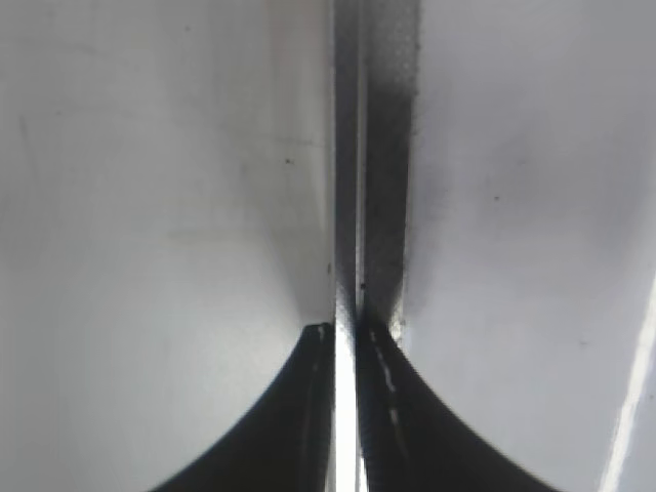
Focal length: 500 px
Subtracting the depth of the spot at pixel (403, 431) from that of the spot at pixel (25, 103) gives 0.029 m.
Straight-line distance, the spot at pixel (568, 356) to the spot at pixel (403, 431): 0.067 m.
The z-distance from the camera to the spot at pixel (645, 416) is 0.128 m.
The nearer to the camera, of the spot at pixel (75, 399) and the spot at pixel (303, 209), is the spot at pixel (303, 209).
